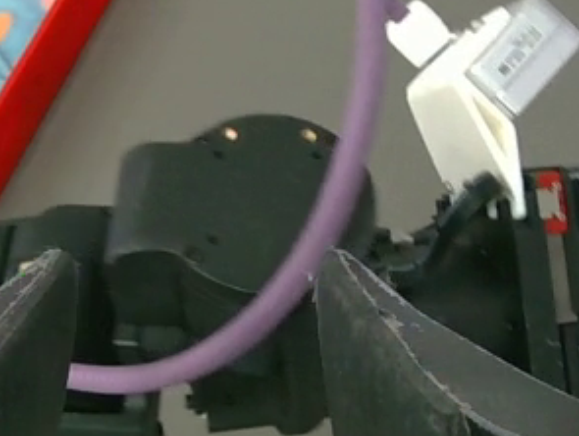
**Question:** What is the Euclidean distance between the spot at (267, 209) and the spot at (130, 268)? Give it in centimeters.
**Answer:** The distance is about 3.9 cm.

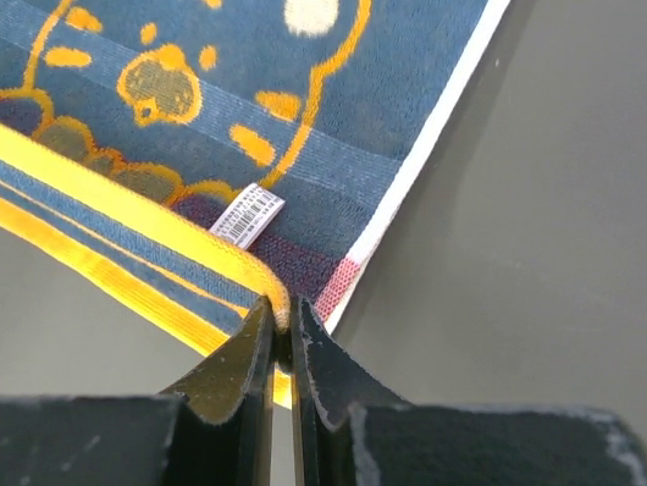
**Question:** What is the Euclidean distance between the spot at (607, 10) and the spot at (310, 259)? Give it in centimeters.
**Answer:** The distance is about 14.3 cm.

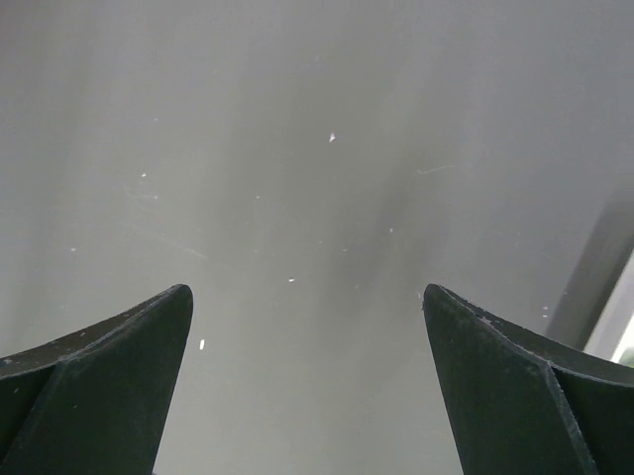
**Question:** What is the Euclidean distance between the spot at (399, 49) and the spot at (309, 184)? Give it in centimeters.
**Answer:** The distance is about 11.0 cm.

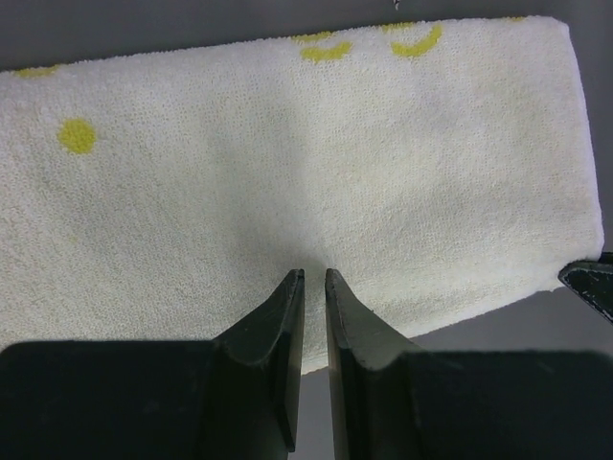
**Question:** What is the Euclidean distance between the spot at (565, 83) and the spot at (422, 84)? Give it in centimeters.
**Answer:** The distance is about 6.3 cm.

